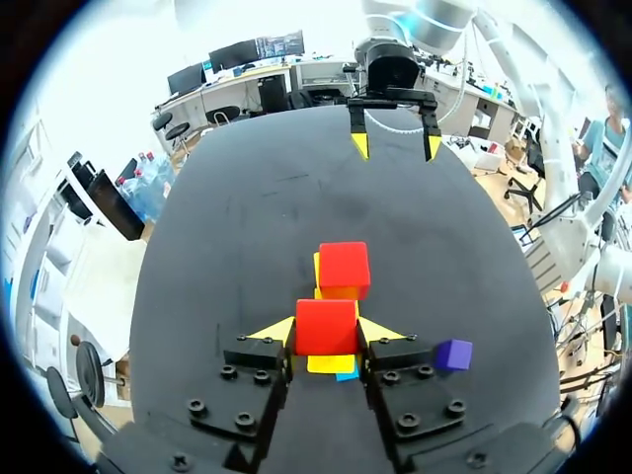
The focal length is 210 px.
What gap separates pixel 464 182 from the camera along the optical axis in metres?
0.349

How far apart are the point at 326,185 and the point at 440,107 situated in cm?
182.2

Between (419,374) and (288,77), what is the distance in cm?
241.6

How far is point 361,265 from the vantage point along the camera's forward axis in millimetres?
124

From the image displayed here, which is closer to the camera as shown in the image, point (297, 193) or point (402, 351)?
point (402, 351)

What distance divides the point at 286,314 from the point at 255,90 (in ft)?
10.115

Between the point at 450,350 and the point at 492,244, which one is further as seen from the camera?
the point at 492,244

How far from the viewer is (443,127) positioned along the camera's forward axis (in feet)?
4.887

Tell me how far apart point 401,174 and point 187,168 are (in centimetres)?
50.9

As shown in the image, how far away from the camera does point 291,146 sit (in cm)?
42.5

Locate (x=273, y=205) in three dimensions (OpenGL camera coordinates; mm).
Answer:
(-84, 57, -323)

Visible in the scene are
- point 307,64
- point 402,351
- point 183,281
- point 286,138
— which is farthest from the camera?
point 307,64

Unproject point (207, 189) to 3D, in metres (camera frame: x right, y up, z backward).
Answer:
(-0.239, 0.107, -0.364)

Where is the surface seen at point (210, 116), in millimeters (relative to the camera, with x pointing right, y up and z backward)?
(-915, 1002, -1249)

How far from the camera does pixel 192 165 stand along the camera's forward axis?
43.1cm

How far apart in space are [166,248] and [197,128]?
3245mm

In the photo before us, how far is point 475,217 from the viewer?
0.295m

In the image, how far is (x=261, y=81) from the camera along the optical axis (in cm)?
173.1

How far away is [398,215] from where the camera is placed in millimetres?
301

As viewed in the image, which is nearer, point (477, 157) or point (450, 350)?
point (450, 350)

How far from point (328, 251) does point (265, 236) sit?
18.2cm

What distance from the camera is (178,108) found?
6.629 feet

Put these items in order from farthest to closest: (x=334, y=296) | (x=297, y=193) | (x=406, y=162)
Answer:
(x=406, y=162) → (x=297, y=193) → (x=334, y=296)
